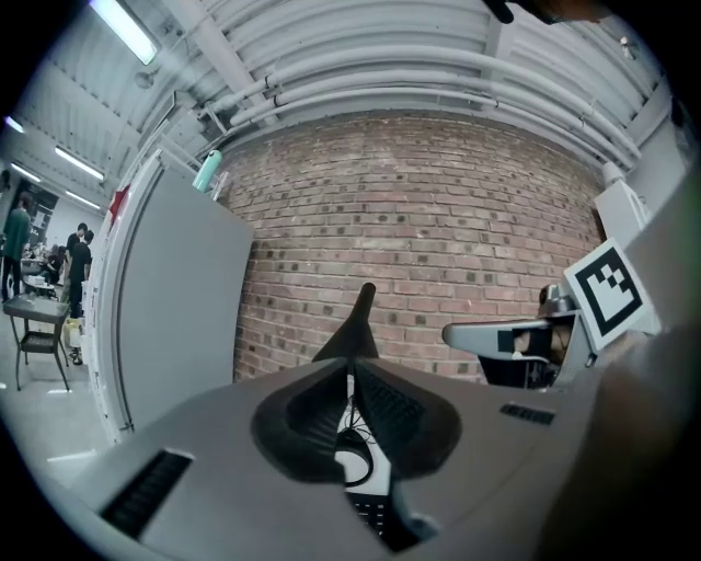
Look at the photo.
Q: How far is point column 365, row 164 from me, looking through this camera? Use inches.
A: 29.9 in.
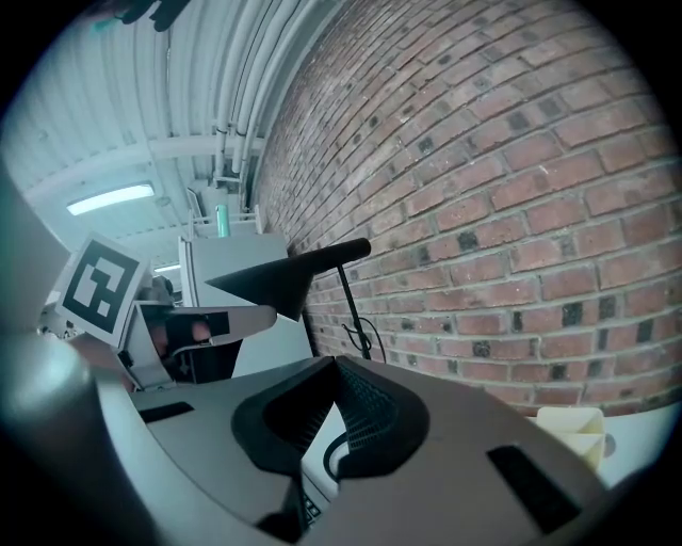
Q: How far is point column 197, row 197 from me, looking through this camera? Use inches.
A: 57.9 in.
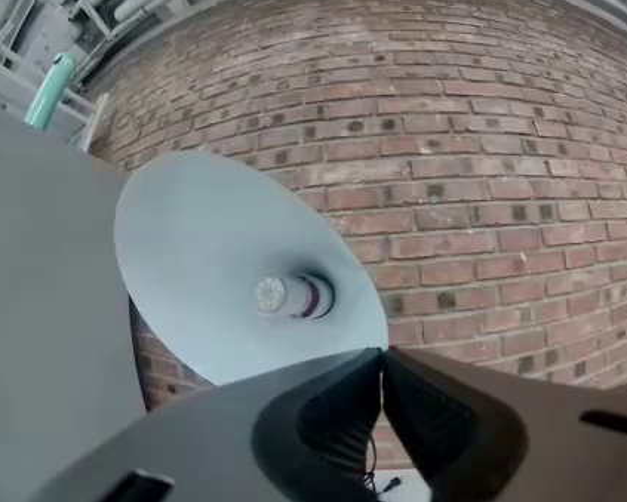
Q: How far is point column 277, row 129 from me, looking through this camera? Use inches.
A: 21.2 in.
